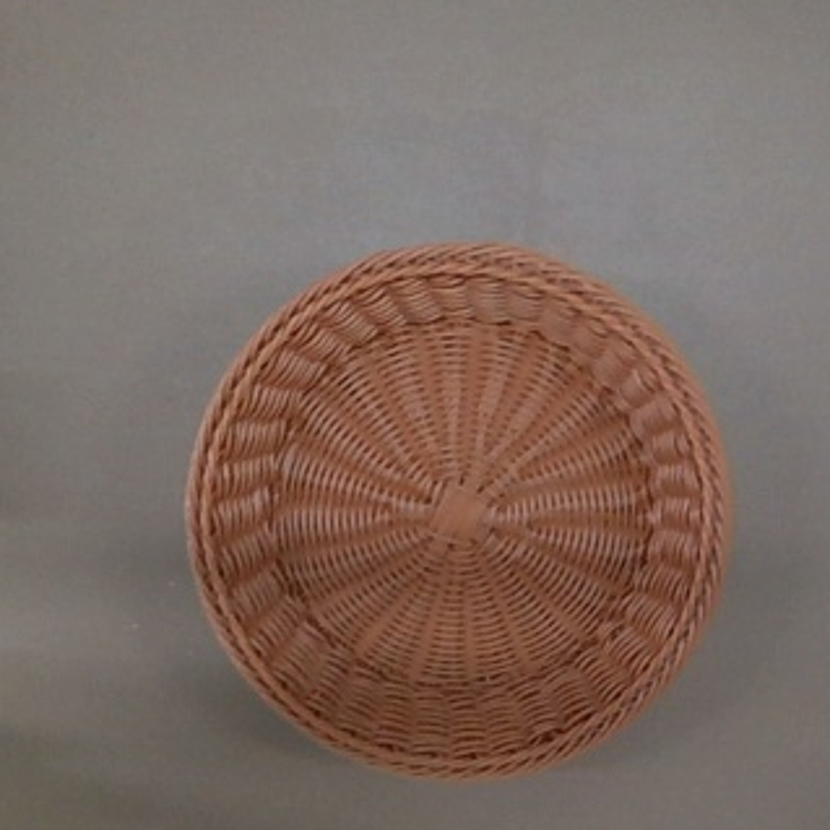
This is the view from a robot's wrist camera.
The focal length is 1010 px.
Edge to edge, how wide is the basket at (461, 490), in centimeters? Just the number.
28.9
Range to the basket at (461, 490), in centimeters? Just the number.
58.3
